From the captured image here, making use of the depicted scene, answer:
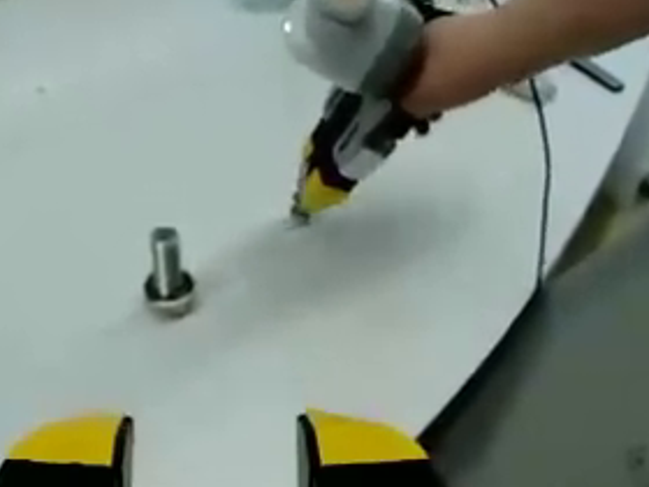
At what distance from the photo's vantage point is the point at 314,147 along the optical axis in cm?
38.2

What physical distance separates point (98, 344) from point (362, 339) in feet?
0.610

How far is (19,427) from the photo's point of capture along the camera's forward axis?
0.250m

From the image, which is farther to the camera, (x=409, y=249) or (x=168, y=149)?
(x=168, y=149)

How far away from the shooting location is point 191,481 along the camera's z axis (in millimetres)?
255

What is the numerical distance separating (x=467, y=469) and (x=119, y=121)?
48.8 centimetres

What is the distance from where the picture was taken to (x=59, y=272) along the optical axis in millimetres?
344

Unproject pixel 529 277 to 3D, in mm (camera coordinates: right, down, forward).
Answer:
(190, 33, 423)

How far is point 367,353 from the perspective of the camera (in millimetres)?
342

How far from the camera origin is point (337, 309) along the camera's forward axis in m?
0.366

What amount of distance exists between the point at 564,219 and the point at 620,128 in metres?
0.357

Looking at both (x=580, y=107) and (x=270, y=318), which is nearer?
(x=270, y=318)

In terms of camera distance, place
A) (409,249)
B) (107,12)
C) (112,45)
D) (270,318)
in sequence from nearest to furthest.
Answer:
(270,318) → (409,249) → (112,45) → (107,12)

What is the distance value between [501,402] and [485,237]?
6.74 inches

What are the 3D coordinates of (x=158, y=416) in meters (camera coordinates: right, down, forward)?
(-0.098, 0.110, 0.281)

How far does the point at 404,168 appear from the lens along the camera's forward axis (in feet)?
1.693

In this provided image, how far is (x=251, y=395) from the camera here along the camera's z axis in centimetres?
30.4

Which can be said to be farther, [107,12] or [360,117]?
[107,12]

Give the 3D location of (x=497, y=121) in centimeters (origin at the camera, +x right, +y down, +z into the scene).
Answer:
(24.4, -15.8, 63.6)

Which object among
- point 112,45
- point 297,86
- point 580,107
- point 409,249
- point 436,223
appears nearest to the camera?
point 409,249

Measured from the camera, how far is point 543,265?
40.8 centimetres

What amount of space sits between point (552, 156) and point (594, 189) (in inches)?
2.87

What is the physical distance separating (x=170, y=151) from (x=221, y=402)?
28.4 centimetres
